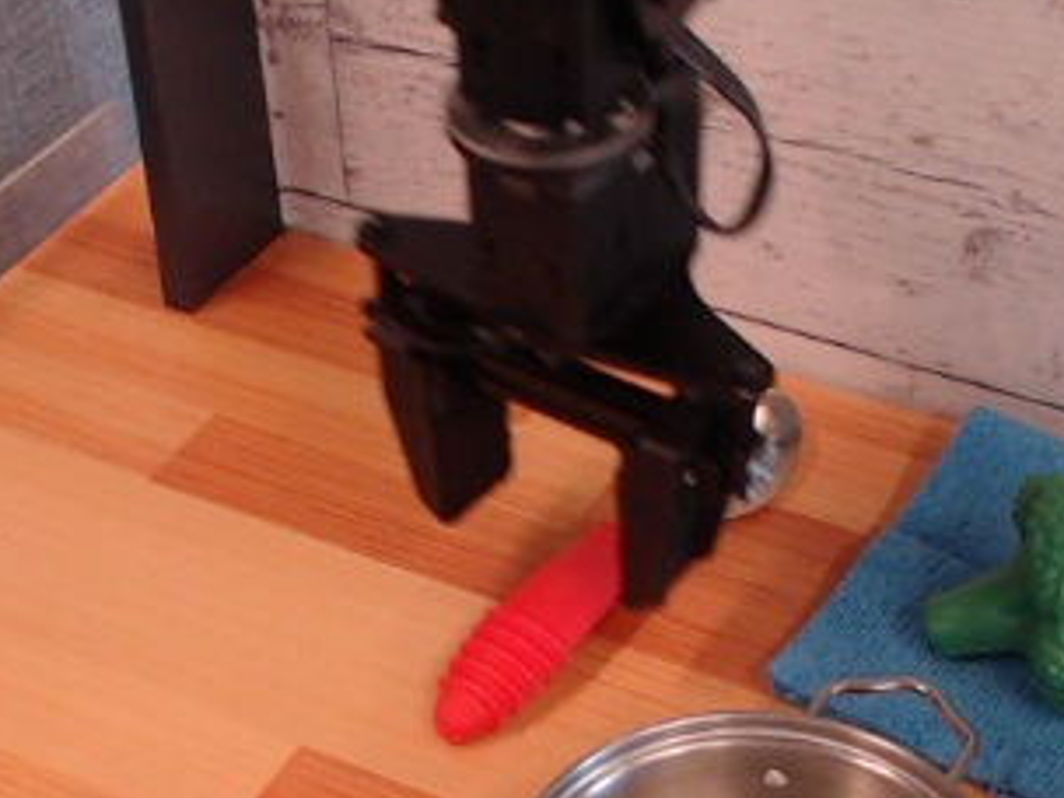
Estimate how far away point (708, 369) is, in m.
0.422
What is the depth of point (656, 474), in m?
0.434
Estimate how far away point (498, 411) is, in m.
0.493
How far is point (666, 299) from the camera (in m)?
0.439
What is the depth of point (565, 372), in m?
0.451
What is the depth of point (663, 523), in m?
0.442
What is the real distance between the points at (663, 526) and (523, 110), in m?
0.091
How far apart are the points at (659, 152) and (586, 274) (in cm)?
3.0
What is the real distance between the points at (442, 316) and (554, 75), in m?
0.084
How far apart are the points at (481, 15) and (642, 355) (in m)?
0.074
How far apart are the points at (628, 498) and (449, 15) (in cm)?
10.3
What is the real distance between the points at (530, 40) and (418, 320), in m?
0.086
